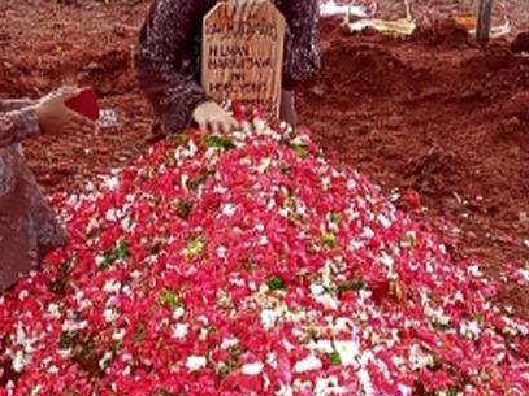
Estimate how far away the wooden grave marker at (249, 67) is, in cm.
324.0
